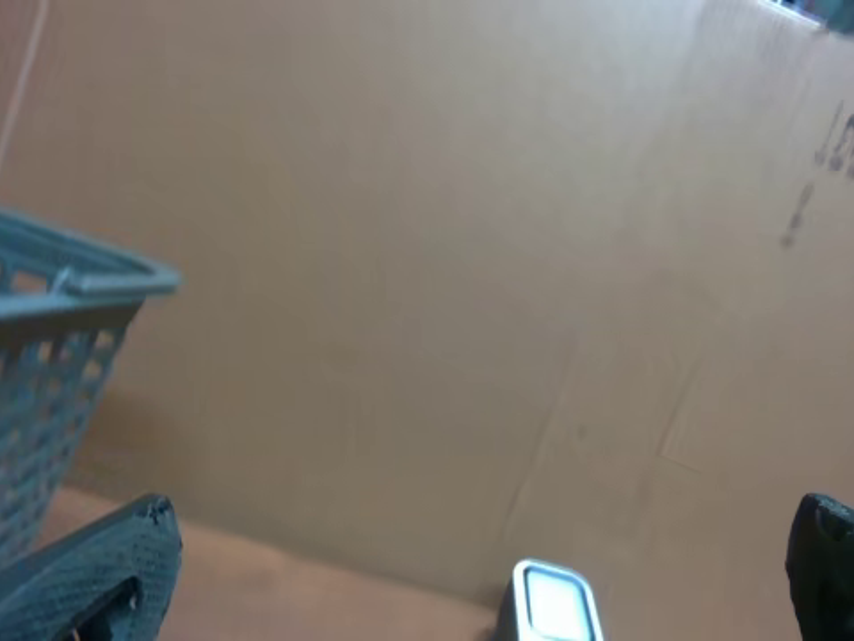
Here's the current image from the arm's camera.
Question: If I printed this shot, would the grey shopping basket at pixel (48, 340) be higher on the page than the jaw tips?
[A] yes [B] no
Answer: [A] yes

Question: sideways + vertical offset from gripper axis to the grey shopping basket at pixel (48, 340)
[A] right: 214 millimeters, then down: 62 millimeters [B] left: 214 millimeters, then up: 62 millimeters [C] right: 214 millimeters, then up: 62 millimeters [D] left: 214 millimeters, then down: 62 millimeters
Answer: [D] left: 214 millimeters, then down: 62 millimeters

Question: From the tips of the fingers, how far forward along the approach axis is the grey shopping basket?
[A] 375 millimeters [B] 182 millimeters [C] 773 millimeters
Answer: [B] 182 millimeters

